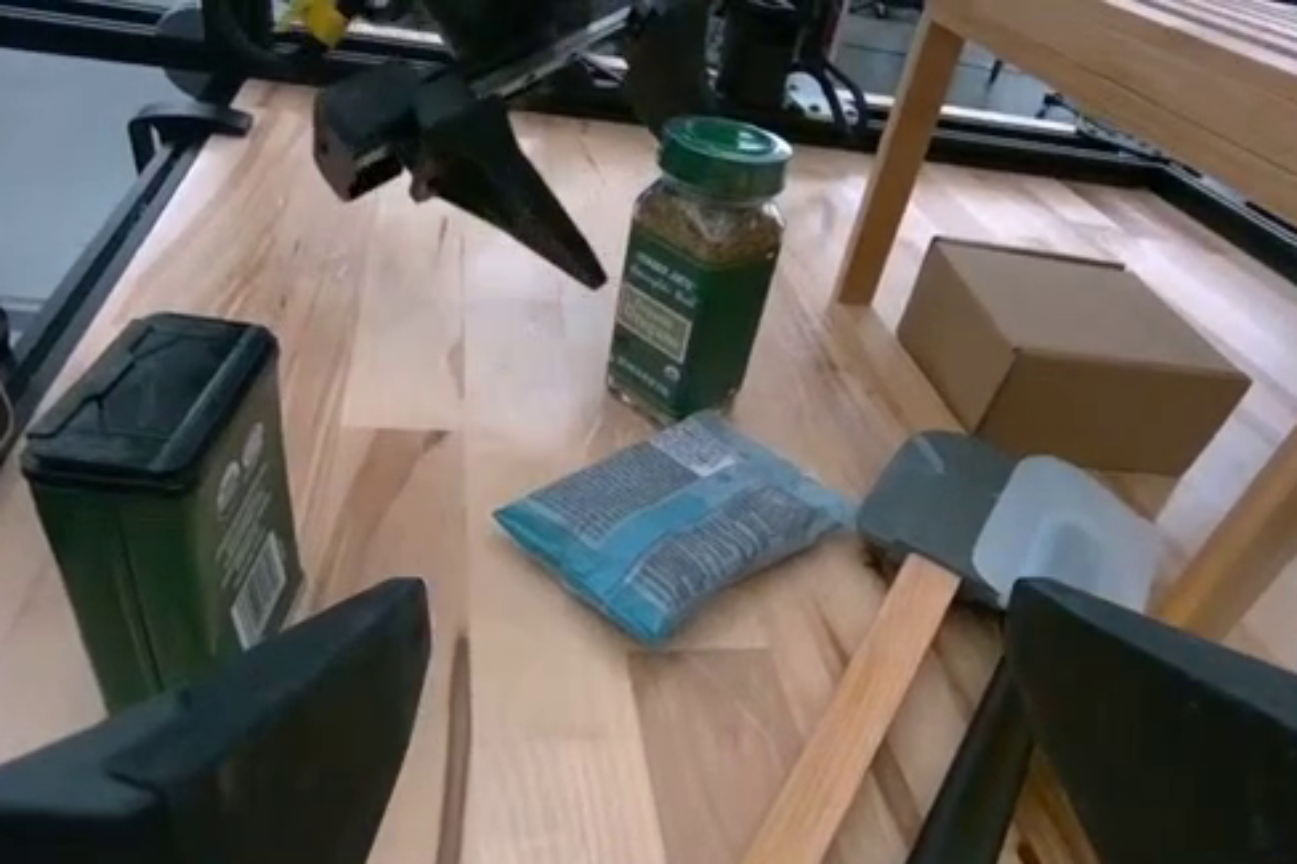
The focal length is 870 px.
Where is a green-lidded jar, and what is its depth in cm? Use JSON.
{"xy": [708, 216], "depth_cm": 28.7}
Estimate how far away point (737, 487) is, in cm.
28.2
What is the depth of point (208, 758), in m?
0.062
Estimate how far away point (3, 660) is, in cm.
21.1
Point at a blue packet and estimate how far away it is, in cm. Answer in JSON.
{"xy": [679, 517], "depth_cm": 26.3}
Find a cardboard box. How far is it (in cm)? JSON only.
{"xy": [1072, 370], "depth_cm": 33.3}
